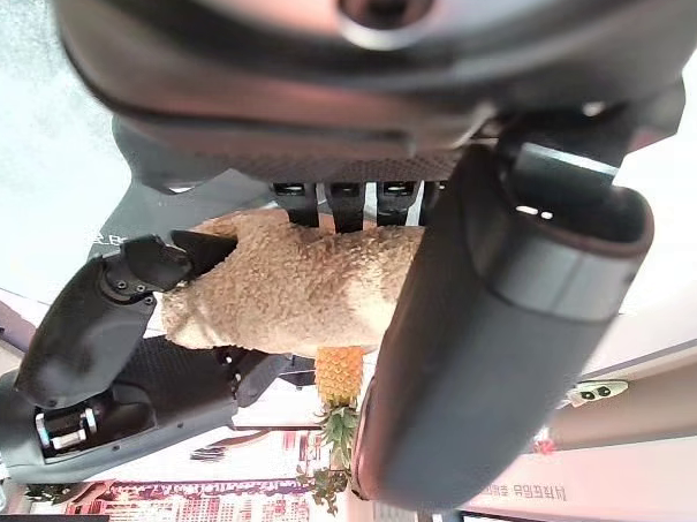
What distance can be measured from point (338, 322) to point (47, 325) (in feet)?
0.506

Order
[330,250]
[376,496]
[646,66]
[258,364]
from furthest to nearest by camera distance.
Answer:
1. [258,364]
2. [330,250]
3. [376,496]
4. [646,66]

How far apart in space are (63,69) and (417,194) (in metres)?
0.285

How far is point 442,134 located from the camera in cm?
5.9

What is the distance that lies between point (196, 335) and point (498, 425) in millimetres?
146

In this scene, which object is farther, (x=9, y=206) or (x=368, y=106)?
(x=9, y=206)

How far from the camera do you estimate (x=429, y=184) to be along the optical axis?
0.376 feet

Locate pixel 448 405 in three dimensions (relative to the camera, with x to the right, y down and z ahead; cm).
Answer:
(2.0, 2.9, 6.9)

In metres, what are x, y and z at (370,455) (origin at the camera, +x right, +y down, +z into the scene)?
(0.006, 0.050, 0.089)

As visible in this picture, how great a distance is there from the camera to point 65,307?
177mm

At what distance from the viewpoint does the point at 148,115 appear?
2.35 inches

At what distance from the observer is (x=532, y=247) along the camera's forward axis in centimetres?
5.1

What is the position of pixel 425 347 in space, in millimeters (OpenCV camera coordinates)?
(15, 17, 67)

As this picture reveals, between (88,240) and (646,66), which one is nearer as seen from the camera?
(646,66)

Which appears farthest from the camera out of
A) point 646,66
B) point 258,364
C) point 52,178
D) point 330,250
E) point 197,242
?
point 52,178

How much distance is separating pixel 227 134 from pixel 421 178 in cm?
4.3

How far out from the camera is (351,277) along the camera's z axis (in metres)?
0.121

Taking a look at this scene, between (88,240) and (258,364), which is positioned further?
(88,240)

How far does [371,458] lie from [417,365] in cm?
3.6

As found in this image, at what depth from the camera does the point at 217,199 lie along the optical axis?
0.382 m

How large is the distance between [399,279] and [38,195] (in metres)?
0.404

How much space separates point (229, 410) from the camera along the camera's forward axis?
23.3cm

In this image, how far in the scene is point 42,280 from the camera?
1.695ft
